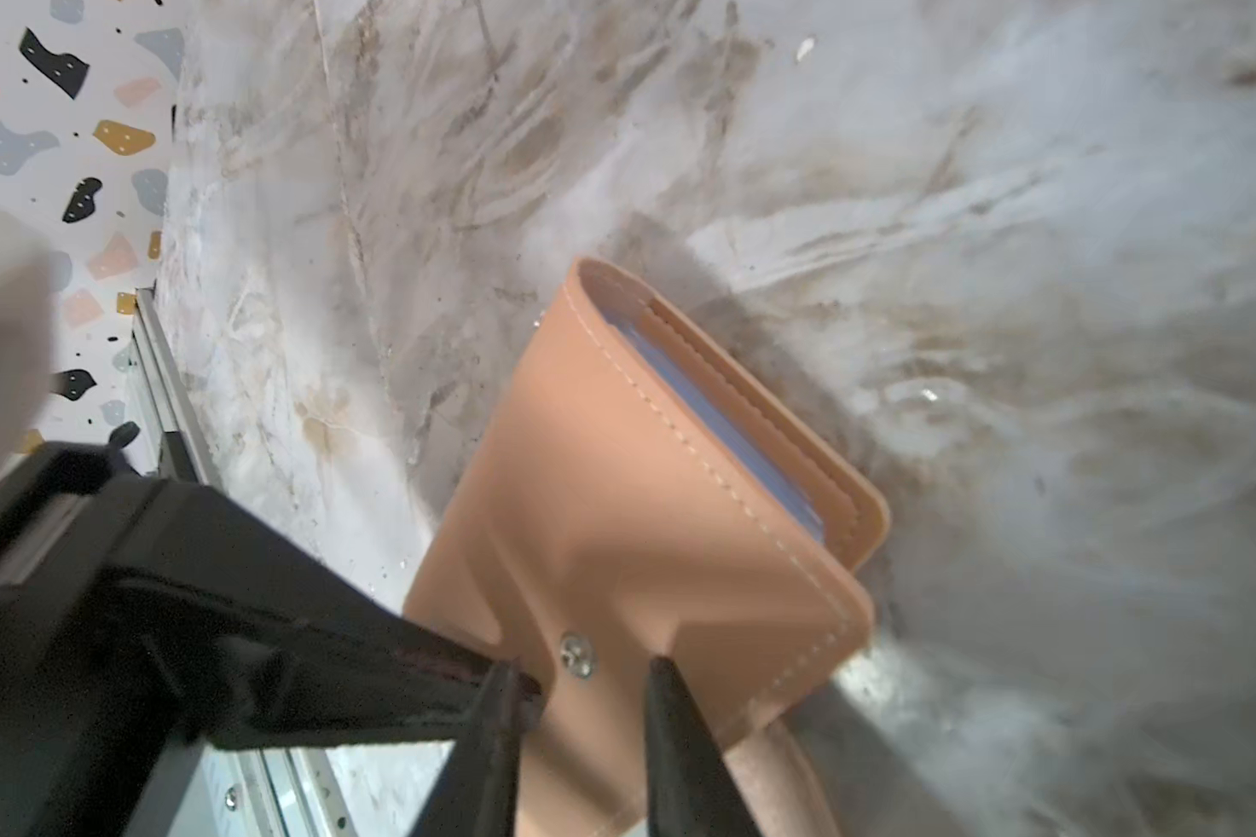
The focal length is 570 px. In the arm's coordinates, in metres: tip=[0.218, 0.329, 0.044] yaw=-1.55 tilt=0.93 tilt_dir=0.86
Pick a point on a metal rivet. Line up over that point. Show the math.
Metal rivet: pixel (574, 646)
Going straight down, the gripper lands at: (629, 671)
Gap right in the picture ≈ -0.014 m
Gap up in the picture ≈ 0.000 m
Picture right, in the arm's axes = (cos(yaw), sin(yaw)) = (cos(-1.55), sin(-1.55)) = (0.021, -1.000)
Picture up, in the arm's axes = (-sin(yaw), cos(yaw)) = (1.000, 0.021)
Move = gap right × picture right + gap up × picture up = -0.014 × (0.021, -1.000) + 0.000 × (1.000, 0.021) = (0.000, 0.014) m
New position = tip + move = (0.218, 0.329) + (0.000, 0.014) = (0.218, 0.343) m
Distance to move = √(0.000² + 0.014²) = 0.014 m
Lined up already (within 0.02 m)? 0.014 < 0.02, so yes
